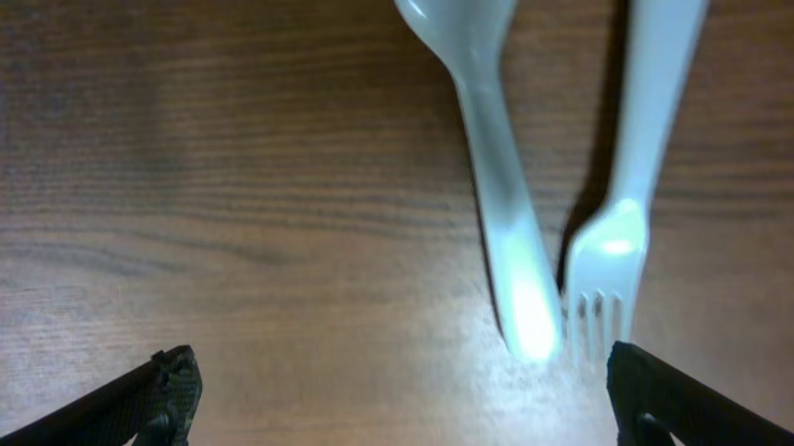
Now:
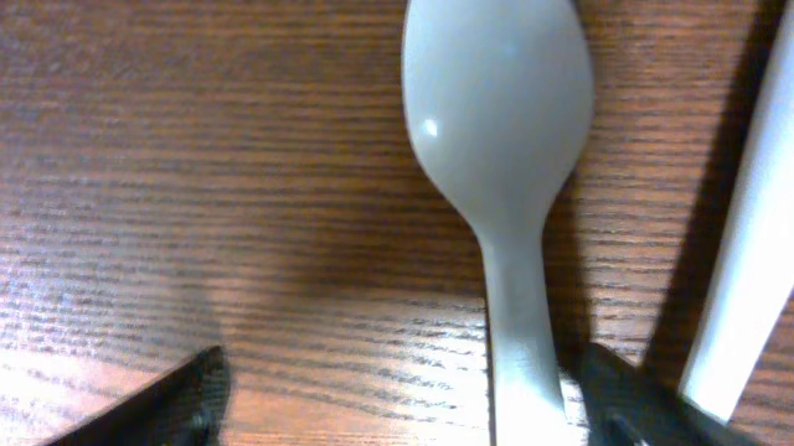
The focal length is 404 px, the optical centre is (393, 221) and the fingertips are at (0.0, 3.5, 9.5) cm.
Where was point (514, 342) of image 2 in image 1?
[490, 163]
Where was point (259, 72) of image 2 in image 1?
out of view
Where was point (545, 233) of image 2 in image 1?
[499, 68]
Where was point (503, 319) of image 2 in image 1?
[479, 142]
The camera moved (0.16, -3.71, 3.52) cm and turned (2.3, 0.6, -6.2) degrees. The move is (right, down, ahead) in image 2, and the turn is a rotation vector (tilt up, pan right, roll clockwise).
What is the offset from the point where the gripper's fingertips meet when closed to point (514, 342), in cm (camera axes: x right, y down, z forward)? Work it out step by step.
Match in image 1: (490, 163)
Lens distortion: small
With the camera's turn undone = (490, 163) rotated by (-2.3, -0.6, 6.2) degrees = (490, 190)
Disparity in y = 190 - 342 = -152 px
Pixels from centre = 190 - 221 = -31 px
Depth = (focal length × move down - pixels from centre × move ahead) / disparity = (404 × (-3.71) - (-31) × 3.52) / (-152) = (-1498.84 - (-109.12)) / (-152) = -1389.72 / (-152) = 9.1 cm
Right of the camera = (x - centre x) × depth / focal length = (514 - 393) × 9.1 / 404 = 2.7 cm
Down from the camera = (y - centre y) × depth / focal length = (342 - 221) × 9.1 / 404 = 2.7 cm
From the fingertips = (right, down, depth) - fingertips = (2.7, 2.7, 9.1) - (0.0, 3.5, 9.5) = (2.7, -0.8, -0.4) cm
Between the fingers? maybe
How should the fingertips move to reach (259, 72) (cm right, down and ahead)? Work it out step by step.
Match in image 1: out of view, so can't triangulate
Depth ≈ 7.9 cm
Right of the camera = (x - centre x) × depth / focal length = (259 - 393) × 7.9 / 404 = -2.6 cm
Down from the camera = (y - centre y) × depth / focal length = (72 - 221) × 7.9 / 404 = -2.9 cm
From the fingertips = (right, down, depth) - fingertips = (-2.6, -2.9, 7.9) - (0.0, 3.5, 9.5) = (-2.6, -6.4, -1.6) cm
Between the fingers? no
